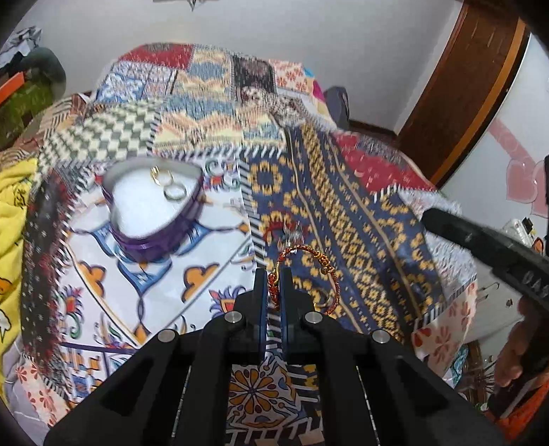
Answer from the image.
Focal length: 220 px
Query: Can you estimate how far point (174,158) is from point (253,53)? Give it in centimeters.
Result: roughly 136.9 cm
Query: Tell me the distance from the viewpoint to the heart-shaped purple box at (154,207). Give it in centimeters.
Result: roughly 16.1 cm
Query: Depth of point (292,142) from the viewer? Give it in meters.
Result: roughly 0.276 m
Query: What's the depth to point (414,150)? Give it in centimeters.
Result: roughly 163.6 cm
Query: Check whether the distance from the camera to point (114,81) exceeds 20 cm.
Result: yes
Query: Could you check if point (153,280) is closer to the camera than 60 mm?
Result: no
